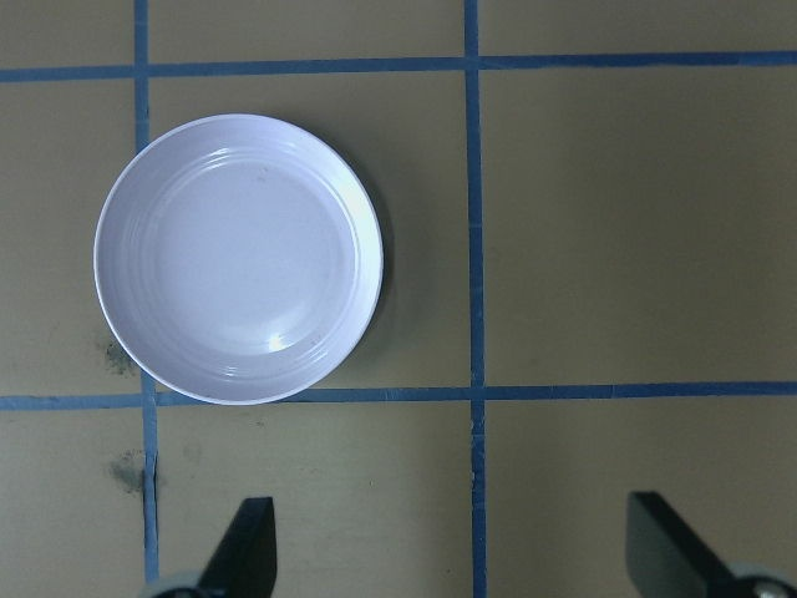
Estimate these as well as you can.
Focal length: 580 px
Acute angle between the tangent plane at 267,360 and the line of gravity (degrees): 71
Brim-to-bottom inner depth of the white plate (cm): 2.2
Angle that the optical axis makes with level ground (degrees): 88
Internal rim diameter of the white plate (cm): 18.8
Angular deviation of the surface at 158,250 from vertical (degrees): 76
